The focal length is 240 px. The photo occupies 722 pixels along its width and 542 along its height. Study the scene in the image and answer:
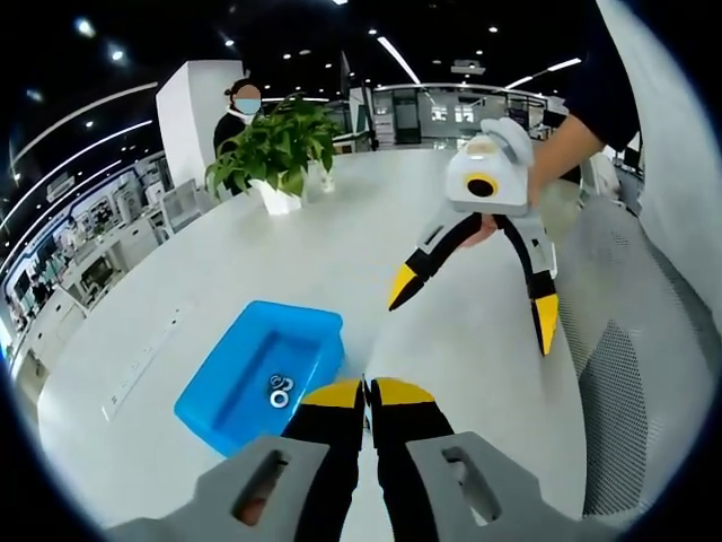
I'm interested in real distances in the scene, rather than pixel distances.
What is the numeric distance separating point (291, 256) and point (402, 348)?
11.50 inches

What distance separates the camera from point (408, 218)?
0.521m

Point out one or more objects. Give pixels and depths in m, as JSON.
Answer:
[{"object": "container", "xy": [237, 390], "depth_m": 0.213}]

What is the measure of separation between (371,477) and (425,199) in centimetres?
62.4

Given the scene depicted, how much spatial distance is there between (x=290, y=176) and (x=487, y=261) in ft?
1.595

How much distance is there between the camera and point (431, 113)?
4872 millimetres

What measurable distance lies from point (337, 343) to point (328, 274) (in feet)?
0.550

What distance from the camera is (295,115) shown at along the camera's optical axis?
52.2cm

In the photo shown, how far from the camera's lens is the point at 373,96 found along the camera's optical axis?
16.211 feet

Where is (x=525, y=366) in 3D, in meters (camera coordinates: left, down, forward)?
(-0.168, 0.099, 0.196)

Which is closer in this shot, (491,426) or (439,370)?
(491,426)

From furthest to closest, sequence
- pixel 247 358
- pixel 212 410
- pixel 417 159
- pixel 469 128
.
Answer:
pixel 469 128
pixel 417 159
pixel 247 358
pixel 212 410

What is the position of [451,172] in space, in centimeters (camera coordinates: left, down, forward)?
(-7.1, -8.3, 17.6)

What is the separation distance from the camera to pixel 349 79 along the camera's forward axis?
4.592ft

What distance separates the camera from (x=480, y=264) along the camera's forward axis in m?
0.350

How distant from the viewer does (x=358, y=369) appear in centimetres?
23.2

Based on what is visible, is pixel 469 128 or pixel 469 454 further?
pixel 469 128

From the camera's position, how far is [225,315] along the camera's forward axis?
324mm
